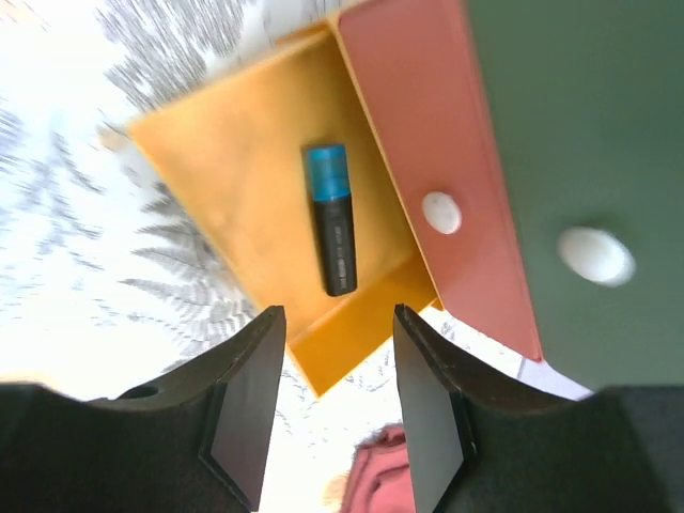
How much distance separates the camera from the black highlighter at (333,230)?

27.9 cm.

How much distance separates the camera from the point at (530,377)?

51.6 cm.

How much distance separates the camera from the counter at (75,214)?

21.9 cm.

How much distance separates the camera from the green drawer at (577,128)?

12.3 cm.

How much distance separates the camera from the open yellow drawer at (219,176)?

25.0 cm.

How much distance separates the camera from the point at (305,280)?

30.0 cm.

